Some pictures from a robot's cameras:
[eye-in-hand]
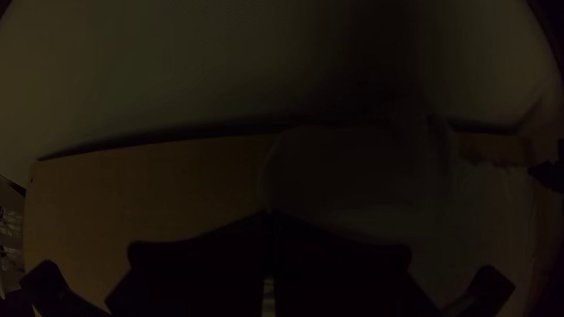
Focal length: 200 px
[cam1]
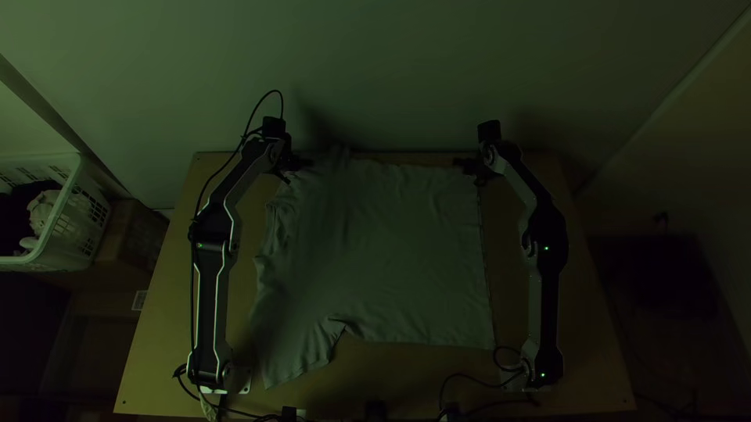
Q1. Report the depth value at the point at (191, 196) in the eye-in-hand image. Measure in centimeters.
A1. The depth of the point at (191, 196) in the eye-in-hand image is 13.3 cm.

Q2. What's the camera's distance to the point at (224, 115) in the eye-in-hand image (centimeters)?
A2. The range from the camera to the point at (224, 115) in the eye-in-hand image is 16.6 cm.

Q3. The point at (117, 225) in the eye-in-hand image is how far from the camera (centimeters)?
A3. The point at (117, 225) in the eye-in-hand image sits 12.2 cm from the camera.

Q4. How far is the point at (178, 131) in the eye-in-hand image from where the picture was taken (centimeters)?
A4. The distance from the camera to the point at (178, 131) in the eye-in-hand image is 17.1 cm.

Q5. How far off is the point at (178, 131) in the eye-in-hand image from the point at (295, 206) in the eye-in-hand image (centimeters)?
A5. As the crow flies, the point at (295, 206) in the eye-in-hand image to the point at (178, 131) in the eye-in-hand image is 12.6 cm.

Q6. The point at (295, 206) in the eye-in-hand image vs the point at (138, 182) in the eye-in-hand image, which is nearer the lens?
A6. When the point at (295, 206) in the eye-in-hand image and the point at (138, 182) in the eye-in-hand image are compared by distance to the camera, the closer is the point at (295, 206) in the eye-in-hand image.

